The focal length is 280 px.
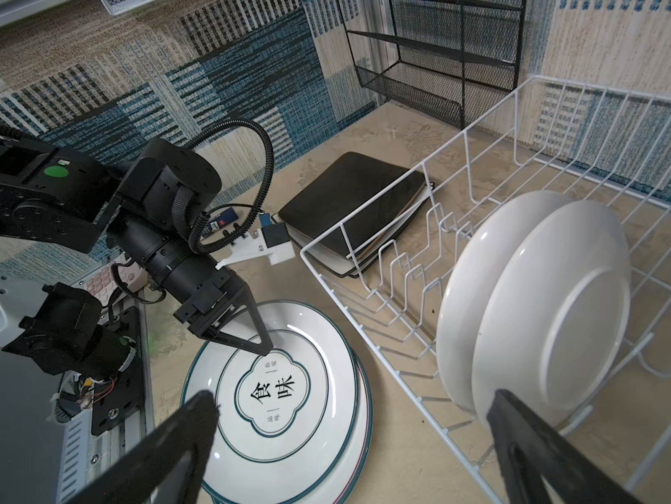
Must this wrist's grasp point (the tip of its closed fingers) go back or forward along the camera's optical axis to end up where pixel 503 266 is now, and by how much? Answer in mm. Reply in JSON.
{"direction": "forward", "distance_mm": 95}

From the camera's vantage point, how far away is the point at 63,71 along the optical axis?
51.0cm

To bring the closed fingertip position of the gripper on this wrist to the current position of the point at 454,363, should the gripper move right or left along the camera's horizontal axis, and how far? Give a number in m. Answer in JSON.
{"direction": "right", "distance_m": 0.084}

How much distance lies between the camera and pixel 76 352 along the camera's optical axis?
403 millimetres

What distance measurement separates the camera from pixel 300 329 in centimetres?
38.5

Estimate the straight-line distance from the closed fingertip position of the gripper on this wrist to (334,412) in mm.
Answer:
259

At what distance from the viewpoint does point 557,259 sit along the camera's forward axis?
180 millimetres

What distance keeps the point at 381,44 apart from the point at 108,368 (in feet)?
2.688

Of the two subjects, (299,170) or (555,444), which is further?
(299,170)

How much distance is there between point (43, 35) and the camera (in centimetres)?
47.9

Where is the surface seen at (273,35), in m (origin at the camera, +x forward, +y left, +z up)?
(0.622, 0.133, 0.441)

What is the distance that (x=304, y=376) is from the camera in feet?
1.179

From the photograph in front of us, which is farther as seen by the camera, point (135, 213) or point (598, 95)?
point (598, 95)

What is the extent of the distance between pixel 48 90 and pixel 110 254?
32.0cm

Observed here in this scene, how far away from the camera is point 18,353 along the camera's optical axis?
372mm

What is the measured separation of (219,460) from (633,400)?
42.7cm

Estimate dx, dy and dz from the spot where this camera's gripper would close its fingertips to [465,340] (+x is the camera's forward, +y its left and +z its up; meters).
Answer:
(0.104, -0.089, -0.010)

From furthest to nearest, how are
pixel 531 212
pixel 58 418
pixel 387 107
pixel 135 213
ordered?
1. pixel 387 107
2. pixel 58 418
3. pixel 135 213
4. pixel 531 212

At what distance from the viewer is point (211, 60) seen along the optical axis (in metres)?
0.594

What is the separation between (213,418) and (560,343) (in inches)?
8.58

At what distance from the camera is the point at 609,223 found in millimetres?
203

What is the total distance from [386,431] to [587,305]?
0.735 feet

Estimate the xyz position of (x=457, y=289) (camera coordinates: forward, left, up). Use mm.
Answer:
(202, -90, -25)

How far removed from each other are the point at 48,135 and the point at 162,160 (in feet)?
1.537

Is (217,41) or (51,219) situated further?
(217,41)

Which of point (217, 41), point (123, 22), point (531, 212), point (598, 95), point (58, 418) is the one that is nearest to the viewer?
point (531, 212)

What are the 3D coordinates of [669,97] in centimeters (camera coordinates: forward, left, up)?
(31.9, -41.3, 17.8)
